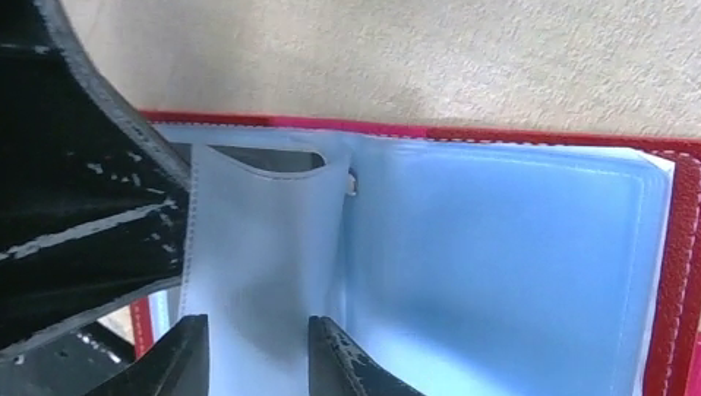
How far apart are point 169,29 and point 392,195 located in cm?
8.0

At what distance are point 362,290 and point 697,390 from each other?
0.077 metres

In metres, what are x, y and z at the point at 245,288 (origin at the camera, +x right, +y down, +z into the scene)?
(-0.028, 0.024, 0.163)

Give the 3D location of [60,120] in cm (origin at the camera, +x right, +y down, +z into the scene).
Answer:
(-5.4, -1.5, 11.3)

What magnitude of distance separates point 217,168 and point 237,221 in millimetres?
14

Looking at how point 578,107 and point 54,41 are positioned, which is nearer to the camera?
point 54,41

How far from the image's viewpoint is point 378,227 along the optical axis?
0.529ft

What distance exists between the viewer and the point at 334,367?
106 millimetres

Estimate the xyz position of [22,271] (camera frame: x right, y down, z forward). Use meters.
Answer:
(-0.066, 0.015, 0.120)

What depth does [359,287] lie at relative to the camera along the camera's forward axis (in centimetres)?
16.8

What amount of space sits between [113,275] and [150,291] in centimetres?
1.1

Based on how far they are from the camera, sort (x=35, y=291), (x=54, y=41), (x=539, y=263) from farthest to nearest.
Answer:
(x=539, y=263), (x=35, y=291), (x=54, y=41)

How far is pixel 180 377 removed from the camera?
9.7 cm

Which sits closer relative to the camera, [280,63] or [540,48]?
[540,48]

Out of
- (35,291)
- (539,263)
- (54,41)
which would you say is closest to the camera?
(54,41)

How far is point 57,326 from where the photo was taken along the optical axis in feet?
0.417

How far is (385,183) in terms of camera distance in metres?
0.158

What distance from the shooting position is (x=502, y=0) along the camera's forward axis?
14.1cm

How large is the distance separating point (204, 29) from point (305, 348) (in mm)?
91

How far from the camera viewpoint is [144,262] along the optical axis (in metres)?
0.145

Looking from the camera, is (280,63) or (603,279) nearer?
(603,279)

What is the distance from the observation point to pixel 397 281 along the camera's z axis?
0.535 ft
